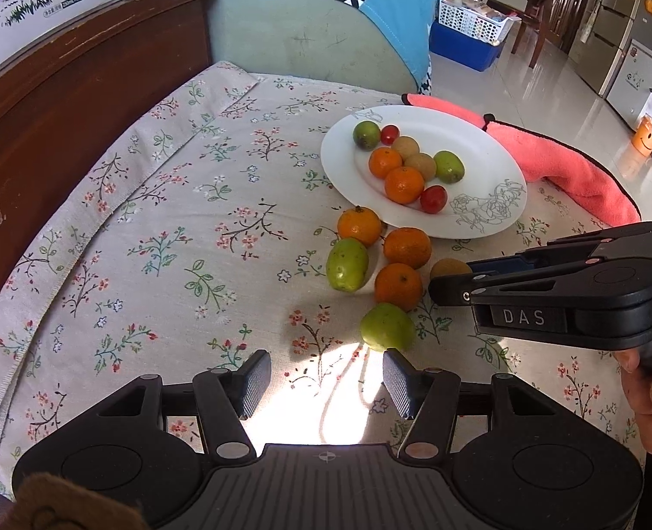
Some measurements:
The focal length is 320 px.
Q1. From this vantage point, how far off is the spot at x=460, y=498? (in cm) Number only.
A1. 4.3

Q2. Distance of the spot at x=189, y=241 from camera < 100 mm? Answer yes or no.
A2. No

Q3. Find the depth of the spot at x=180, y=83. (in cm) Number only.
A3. 35.4

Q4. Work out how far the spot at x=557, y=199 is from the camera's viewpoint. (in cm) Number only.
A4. 30.5

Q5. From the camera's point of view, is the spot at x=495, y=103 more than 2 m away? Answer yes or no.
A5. No

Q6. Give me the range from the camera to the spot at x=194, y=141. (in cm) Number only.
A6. 32.6

